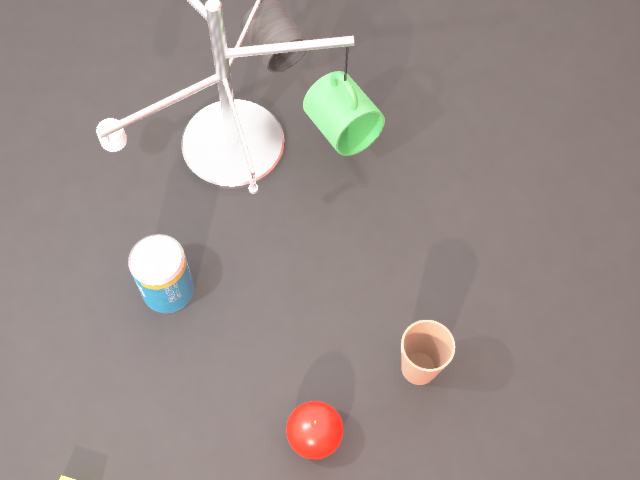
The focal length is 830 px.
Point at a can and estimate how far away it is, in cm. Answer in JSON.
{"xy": [161, 273], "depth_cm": 108.6}
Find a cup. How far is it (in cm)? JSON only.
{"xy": [425, 351], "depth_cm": 114.8}
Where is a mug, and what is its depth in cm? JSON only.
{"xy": [273, 31], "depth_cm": 117.8}
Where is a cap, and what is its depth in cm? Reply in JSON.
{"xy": [114, 137], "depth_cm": 111.3}
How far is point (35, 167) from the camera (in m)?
1.279
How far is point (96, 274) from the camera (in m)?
1.203
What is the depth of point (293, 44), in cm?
107.3
